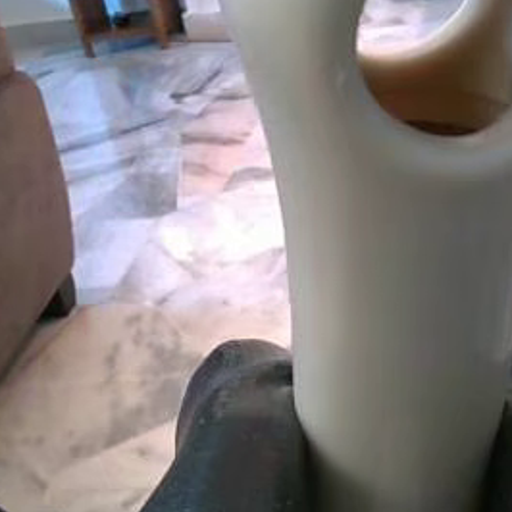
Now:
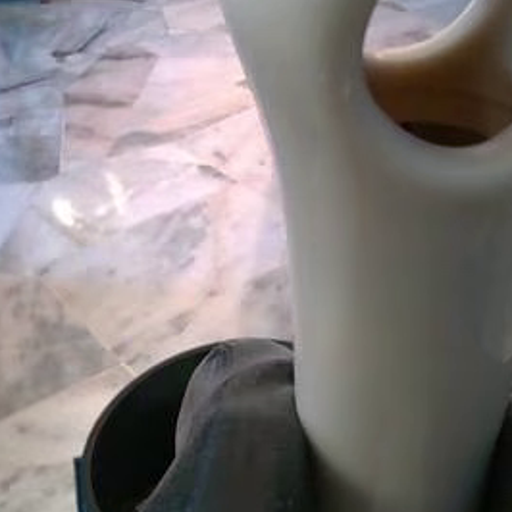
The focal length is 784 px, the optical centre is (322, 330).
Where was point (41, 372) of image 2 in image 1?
[159, 398]
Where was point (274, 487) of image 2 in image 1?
on the gripper
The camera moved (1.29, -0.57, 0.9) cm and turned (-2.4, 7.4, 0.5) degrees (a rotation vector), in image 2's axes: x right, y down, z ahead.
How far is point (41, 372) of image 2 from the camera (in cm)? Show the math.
Match in image 1: (159, 398)
Lens distortion: small
Corrected for the turn = (159, 398) rotated by (2.4, -7.4, -0.5) degrees = (51, 369)
Shift in x = 51 − 41 = 10 px
Pixels from centre = 51 − 322 = -271 px
Depth = (focal length × move right − pixels from centre × move ahead) / shift = (784 × 1.29 − (-271) × 0.9) / 10 = (1011.36 − (-243.9)) / 10 = 1255.26 / 10 = 125.5 cm
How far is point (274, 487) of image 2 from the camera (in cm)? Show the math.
Match in image 1: it moves with the camera, so can't triangulate
Depth ≈ 6.9 cm
